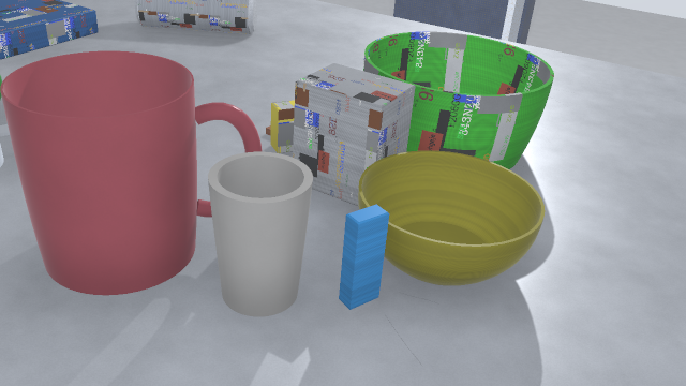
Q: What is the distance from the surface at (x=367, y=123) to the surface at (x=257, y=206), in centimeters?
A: about 13.6 centimeters
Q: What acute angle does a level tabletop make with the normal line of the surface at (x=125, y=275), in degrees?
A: about 4 deg
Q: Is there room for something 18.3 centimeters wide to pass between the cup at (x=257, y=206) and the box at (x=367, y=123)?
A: no
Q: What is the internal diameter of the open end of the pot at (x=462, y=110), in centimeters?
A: about 14.4 centimeters
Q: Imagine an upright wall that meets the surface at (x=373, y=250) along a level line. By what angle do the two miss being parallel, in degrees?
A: about 0 deg
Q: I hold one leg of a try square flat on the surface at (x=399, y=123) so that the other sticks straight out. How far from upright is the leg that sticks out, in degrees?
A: about 90 deg
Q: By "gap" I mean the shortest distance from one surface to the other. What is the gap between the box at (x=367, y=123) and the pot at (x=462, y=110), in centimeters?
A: about 1.3 centimeters
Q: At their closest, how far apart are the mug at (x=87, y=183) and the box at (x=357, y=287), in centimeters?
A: about 7.1 centimeters
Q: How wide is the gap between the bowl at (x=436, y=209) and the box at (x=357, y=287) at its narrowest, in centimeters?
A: about 0.6 centimeters
